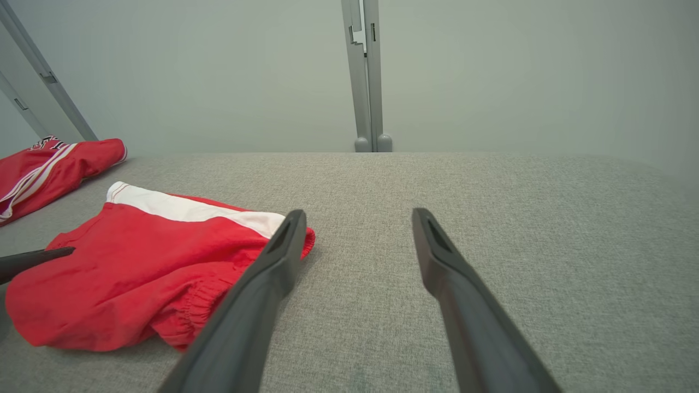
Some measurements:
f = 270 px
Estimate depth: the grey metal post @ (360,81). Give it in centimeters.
61.5 cm
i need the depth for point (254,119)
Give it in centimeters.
71.4 cm
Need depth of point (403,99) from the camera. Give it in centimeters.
62.4 cm
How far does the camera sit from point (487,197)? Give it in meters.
0.283 m
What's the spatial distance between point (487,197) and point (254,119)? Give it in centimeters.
62.3 cm
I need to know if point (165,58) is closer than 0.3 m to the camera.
No
